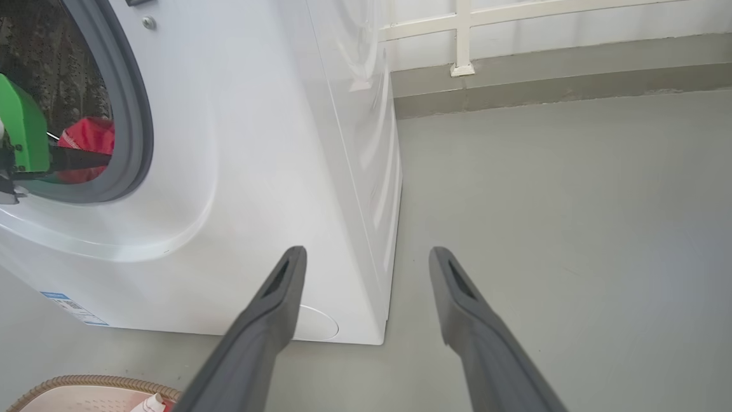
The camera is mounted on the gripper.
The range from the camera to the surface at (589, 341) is 0.38 meters.
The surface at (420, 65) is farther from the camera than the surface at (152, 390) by 0.63 meters.
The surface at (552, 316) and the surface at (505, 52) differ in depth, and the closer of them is the surface at (552, 316).
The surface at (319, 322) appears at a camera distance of 0.37 meters.
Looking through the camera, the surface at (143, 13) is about 0.18 meters away.
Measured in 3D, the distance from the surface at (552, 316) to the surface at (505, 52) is 0.84 meters.
